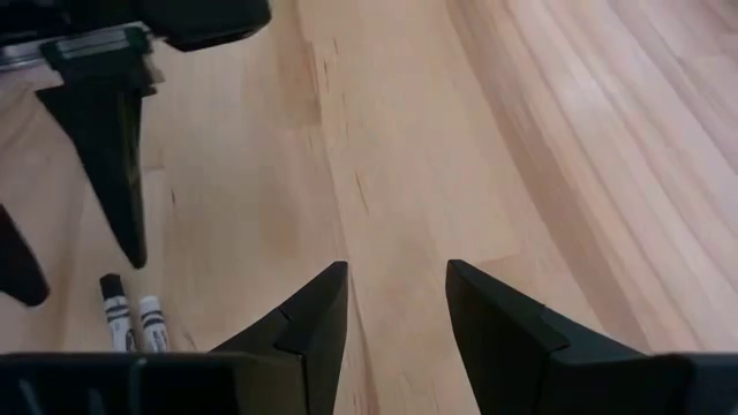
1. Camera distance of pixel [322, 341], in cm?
7.1 centimetres
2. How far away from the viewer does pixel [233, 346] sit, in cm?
6.1 centimetres
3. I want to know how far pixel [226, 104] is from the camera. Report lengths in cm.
23.1 centimetres
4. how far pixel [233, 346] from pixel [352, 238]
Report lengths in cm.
13.7 centimetres
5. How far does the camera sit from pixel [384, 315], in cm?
18.0 centimetres
